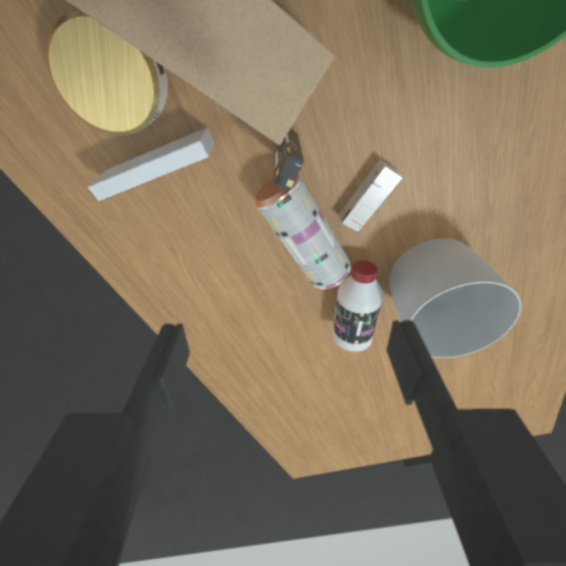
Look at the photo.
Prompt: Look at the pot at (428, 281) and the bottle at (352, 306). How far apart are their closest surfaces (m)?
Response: 0.014 m

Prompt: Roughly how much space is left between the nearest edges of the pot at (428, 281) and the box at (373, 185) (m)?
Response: 0.081 m

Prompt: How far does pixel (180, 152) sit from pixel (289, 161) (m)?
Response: 0.101 m

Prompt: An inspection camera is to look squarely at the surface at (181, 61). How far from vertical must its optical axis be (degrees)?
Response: 0°

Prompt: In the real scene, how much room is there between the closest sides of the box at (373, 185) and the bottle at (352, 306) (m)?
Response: 0.045 m

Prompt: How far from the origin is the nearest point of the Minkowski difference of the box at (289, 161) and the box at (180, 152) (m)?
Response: 0.059 m

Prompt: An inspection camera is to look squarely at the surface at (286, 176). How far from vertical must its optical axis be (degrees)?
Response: 1°

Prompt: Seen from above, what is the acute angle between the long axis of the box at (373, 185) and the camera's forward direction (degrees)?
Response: 32°

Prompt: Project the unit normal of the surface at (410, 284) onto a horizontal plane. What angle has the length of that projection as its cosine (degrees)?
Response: 3°

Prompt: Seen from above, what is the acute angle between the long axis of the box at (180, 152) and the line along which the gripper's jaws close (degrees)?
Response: 19°

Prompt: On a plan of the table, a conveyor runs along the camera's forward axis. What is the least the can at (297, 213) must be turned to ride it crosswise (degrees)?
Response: 59°

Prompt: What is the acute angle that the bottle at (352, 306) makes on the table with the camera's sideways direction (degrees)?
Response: 89°

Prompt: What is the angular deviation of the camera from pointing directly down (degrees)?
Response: 39°

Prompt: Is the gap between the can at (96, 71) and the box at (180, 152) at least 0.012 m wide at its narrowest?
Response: yes

